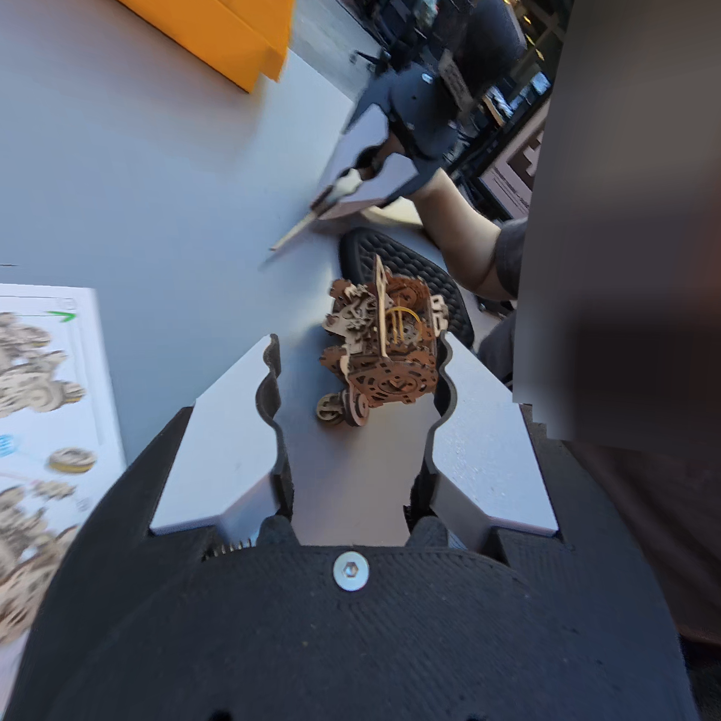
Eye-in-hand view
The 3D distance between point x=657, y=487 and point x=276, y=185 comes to 41 cm.
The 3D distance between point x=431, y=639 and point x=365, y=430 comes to 18 cm.
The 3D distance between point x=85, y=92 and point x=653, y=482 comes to 50 cm.
